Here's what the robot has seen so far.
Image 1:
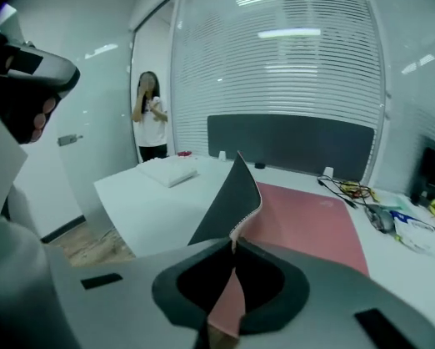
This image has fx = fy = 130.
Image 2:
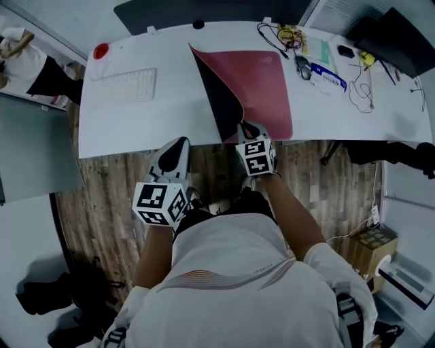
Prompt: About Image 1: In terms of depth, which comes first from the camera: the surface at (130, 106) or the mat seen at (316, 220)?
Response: The mat seen at (316, 220)

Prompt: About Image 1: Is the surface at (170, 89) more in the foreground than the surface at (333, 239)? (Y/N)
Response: N

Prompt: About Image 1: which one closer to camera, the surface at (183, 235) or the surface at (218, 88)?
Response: The surface at (183, 235)

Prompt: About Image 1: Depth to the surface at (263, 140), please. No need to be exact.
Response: ~53 cm

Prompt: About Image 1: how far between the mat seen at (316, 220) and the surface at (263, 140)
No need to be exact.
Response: ~40 cm

